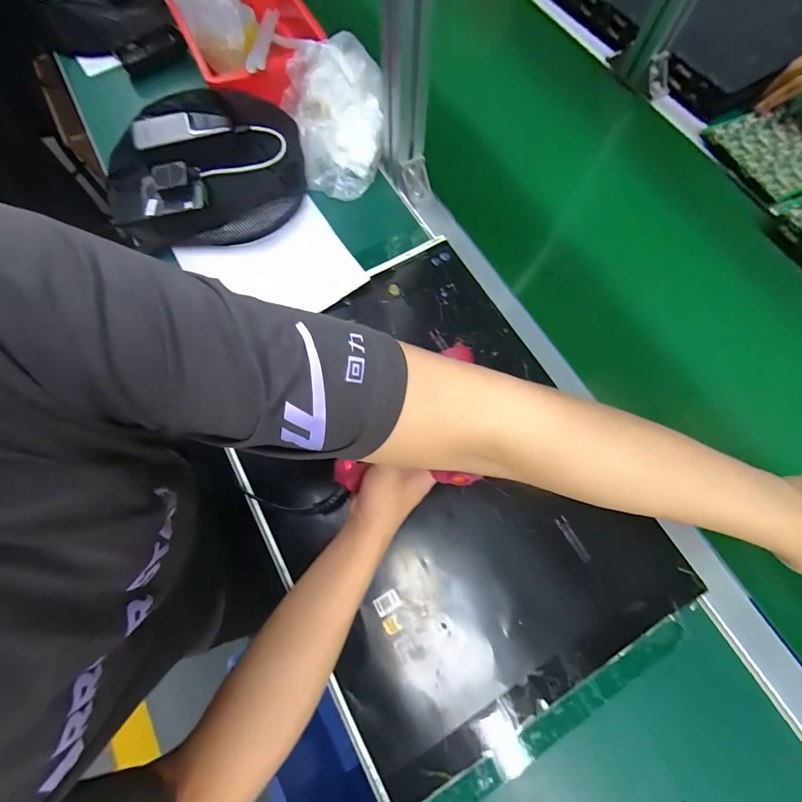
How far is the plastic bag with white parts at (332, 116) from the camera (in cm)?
48.9
